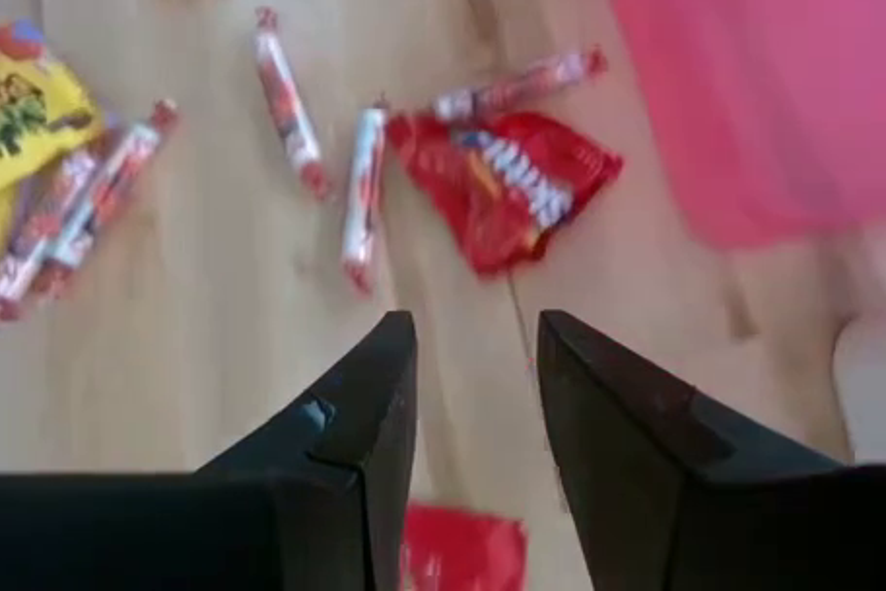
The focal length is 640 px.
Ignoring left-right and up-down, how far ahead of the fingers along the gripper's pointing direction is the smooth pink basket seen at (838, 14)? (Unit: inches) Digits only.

7.7

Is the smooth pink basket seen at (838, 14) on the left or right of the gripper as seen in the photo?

right

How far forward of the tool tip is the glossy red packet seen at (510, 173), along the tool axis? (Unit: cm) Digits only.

13.3

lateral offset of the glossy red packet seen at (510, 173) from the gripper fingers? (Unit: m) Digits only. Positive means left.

-0.018

